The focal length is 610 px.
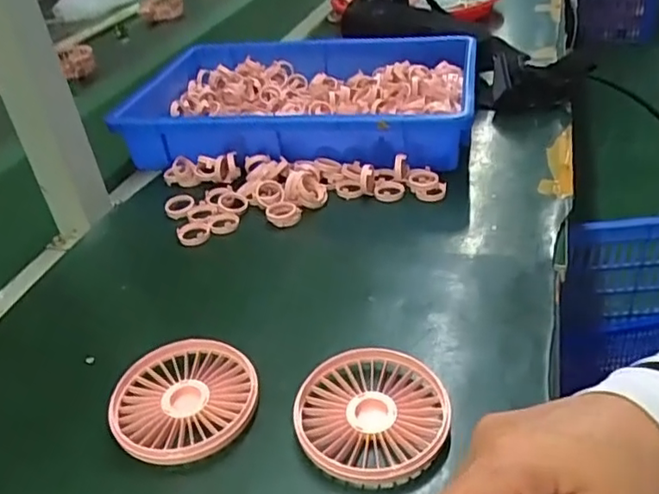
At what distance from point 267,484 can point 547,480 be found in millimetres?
156

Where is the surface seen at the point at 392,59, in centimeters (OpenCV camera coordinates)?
(7.5, -22.5, 73.4)

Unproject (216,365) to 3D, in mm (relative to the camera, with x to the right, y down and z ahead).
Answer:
(-74, 78, 404)

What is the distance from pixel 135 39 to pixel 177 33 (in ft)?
0.250

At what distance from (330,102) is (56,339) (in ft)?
1.214

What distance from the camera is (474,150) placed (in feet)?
2.050

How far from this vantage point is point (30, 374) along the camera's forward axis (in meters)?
0.423

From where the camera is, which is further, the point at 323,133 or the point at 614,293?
the point at 614,293

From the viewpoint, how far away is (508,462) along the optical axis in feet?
0.807

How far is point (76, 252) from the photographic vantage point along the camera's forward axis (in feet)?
1.750

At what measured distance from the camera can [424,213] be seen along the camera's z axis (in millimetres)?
534

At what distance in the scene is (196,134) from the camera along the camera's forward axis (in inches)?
23.53

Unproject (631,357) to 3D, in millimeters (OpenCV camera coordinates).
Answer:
(577, 210, 1167)

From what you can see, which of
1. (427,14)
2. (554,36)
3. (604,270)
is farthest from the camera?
(604,270)

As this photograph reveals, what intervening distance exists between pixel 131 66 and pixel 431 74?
0.657 meters

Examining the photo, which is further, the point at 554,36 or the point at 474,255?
the point at 554,36

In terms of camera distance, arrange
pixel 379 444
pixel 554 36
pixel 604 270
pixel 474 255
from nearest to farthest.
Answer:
pixel 379 444 → pixel 474 255 → pixel 554 36 → pixel 604 270

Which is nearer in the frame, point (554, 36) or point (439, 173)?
point (439, 173)

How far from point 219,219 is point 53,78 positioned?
6.81 inches

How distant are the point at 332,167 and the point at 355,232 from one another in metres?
0.083

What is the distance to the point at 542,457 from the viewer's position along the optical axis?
24.4 cm

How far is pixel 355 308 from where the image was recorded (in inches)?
17.50

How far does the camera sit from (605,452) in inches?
9.64
